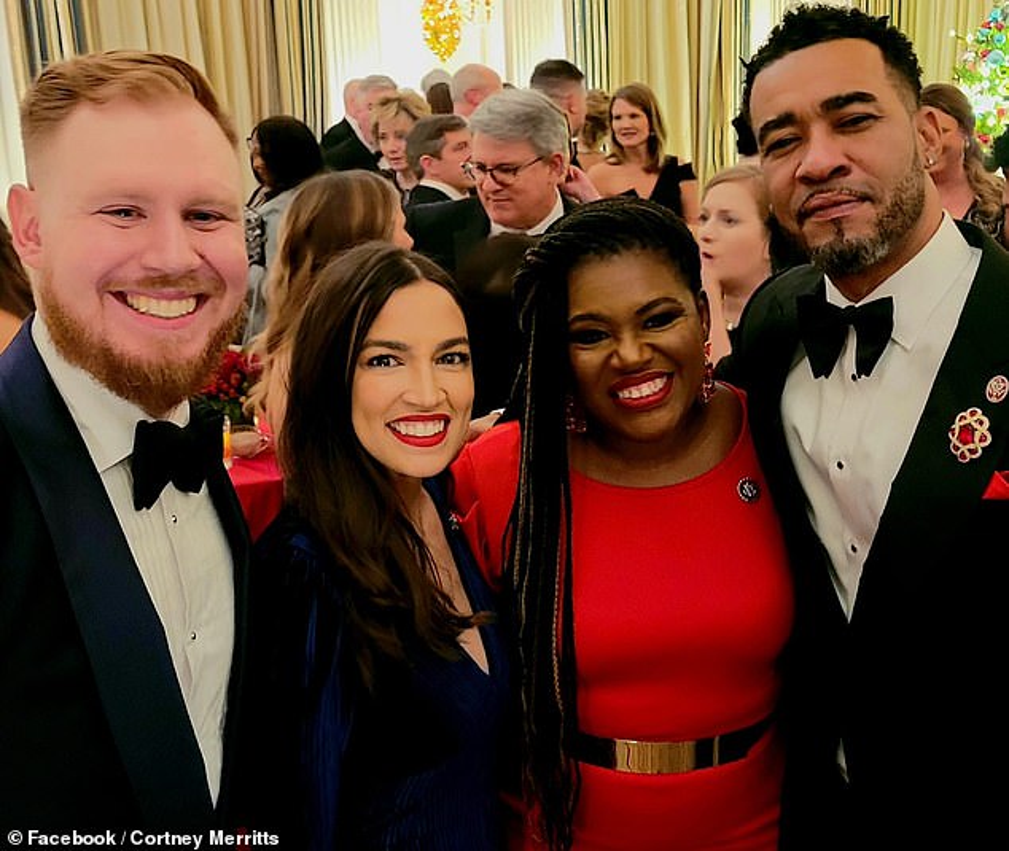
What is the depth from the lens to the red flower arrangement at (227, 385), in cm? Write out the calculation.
Edge pixels: (255, 355), (223, 414)
True span across the view ≈ 22.4 cm
Apparent span = √((255 - 223)² + (414 - 355)²) = 67 px
Focal length ≈ 970 px
Distance = focal length × true span / apparent span = 970 × 22.4 / 67 = 324.3 cm
